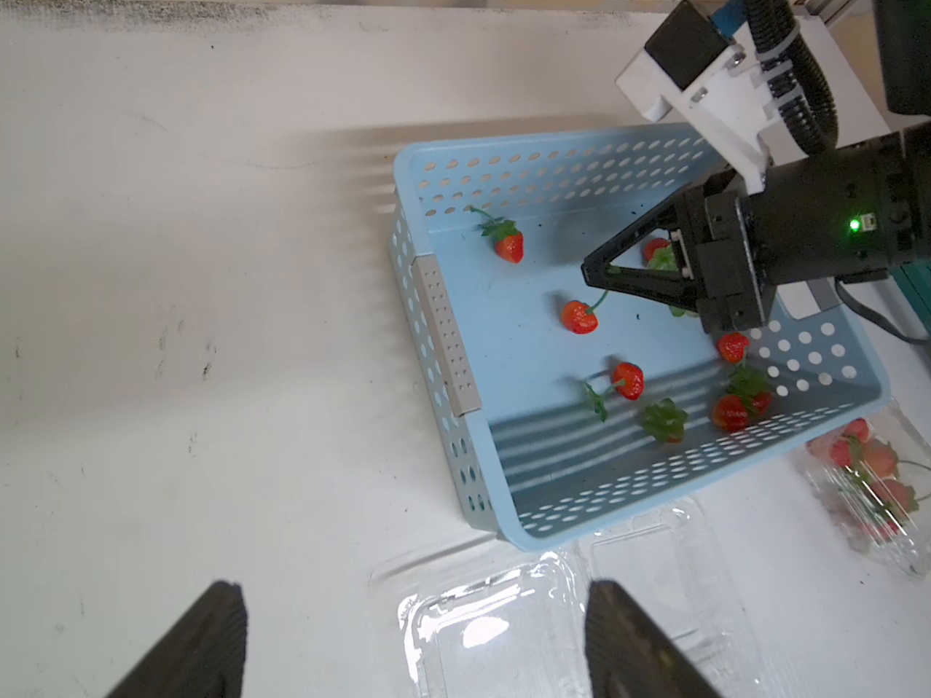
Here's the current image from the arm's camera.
Input: Give me the side offset to the strawberry at (580, 316), measured from the fingertips.
Output: 118 millimeters to the right.
Input: From the camera, how far is the strawberry at (580, 316)?
Output: 353 millimeters.
